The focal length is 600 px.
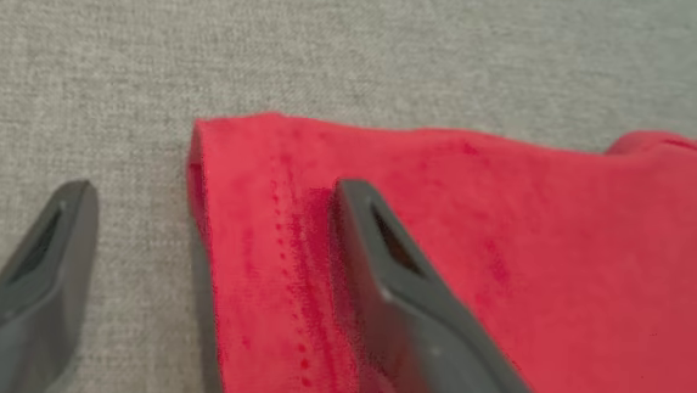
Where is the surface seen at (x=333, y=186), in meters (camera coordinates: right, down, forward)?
(-0.003, -0.002, 0.108)

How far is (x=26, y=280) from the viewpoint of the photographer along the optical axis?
0.246 ft

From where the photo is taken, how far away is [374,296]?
8.7 centimetres

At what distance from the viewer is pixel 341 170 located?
0.119 m

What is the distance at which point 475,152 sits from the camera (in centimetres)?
13.1

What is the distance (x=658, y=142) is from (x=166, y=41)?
4.62 inches

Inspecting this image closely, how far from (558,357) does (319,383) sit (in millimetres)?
47

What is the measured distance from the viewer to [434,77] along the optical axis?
15.0 cm

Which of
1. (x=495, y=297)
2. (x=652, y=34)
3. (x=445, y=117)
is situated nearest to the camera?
(x=495, y=297)

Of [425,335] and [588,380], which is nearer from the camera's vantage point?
[425,335]

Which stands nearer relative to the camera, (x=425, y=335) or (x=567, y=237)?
(x=425, y=335)

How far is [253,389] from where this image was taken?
0.094m

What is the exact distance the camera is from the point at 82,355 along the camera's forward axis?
0.093 meters

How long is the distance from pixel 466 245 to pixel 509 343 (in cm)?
1.8

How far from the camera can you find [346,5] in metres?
0.151

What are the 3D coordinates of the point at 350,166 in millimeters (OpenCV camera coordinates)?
(0, -6, 120)

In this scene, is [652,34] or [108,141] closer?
[108,141]

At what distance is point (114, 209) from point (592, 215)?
0.095 metres

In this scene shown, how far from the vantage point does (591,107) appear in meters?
0.165

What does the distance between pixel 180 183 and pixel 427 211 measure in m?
0.048

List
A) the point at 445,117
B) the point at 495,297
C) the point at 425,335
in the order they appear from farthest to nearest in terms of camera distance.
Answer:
the point at 445,117 > the point at 495,297 > the point at 425,335

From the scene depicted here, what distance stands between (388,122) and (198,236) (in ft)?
0.171

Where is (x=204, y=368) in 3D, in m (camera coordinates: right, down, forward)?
(-0.023, 0.028, 0.100)
